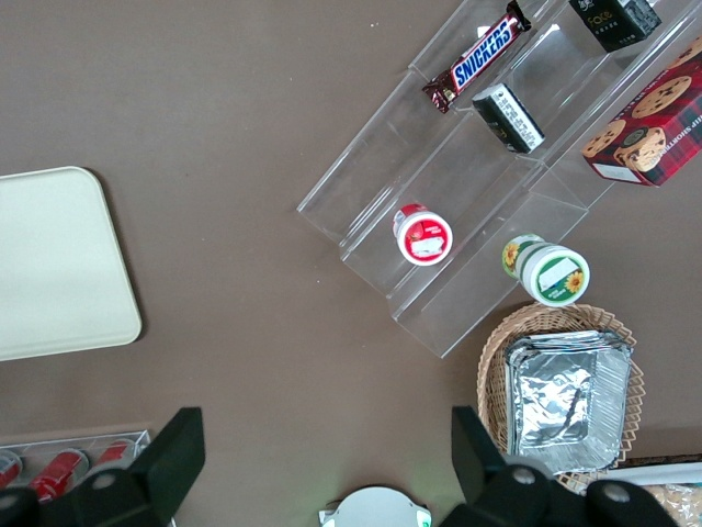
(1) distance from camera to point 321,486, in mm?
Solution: approximately 723 millimeters
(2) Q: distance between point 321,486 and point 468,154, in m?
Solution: approximately 0.575 meters
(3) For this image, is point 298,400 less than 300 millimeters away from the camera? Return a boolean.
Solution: false
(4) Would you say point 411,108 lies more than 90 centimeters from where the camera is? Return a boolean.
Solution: false
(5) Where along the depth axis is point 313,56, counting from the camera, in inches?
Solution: approximately 21.4 inches
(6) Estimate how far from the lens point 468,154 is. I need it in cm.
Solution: approximately 58.6 centimeters
